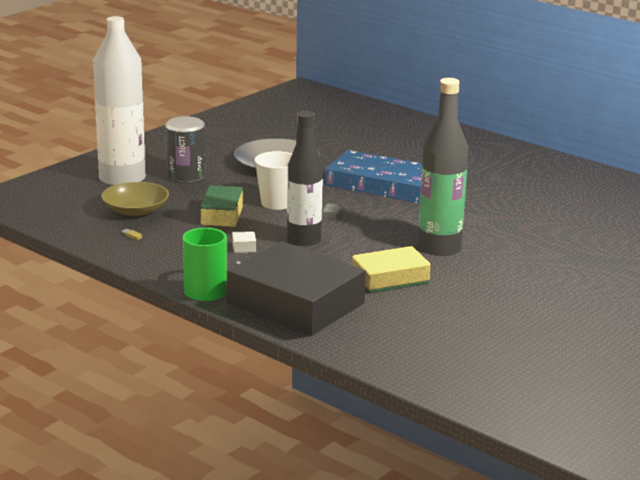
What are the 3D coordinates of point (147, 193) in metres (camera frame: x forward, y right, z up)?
(2.560, -0.318, 0.086)

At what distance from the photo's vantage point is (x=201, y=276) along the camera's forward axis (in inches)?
86.25

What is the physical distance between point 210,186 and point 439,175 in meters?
0.456

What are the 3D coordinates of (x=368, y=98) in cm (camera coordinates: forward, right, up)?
(310.8, 10.9, 31.7)

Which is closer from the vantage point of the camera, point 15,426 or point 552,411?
point 552,411

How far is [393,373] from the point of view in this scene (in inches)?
79.30

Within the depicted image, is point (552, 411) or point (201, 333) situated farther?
point (201, 333)

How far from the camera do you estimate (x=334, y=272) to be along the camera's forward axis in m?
2.175

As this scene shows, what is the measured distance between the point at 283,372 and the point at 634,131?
52.03 inches

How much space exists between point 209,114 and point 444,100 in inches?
32.97

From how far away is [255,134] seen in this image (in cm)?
288.8

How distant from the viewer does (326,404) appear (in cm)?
353.1

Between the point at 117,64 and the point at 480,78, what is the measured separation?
2.621 feet

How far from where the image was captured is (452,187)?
232.2 cm

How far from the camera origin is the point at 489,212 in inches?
100.27

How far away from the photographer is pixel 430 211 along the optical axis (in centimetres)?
234.7

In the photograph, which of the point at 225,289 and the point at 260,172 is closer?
the point at 225,289
